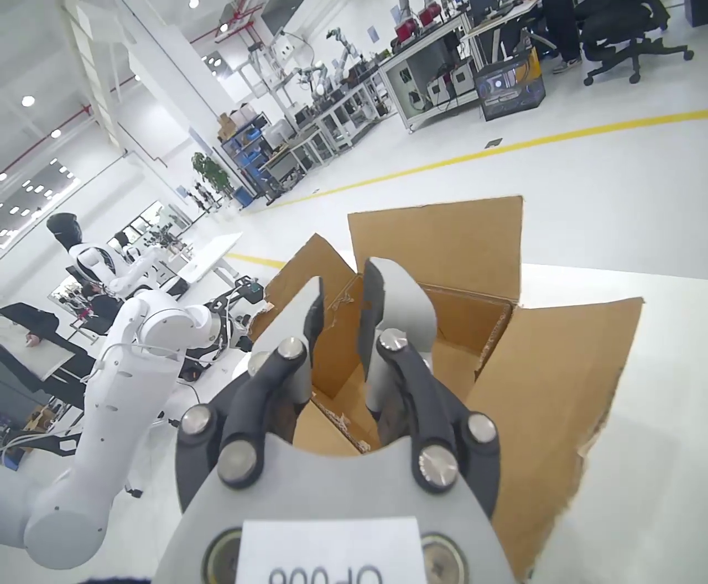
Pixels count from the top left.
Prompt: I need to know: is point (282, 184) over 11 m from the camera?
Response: No

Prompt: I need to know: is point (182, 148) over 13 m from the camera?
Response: No

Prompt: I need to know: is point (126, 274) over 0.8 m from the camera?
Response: Yes

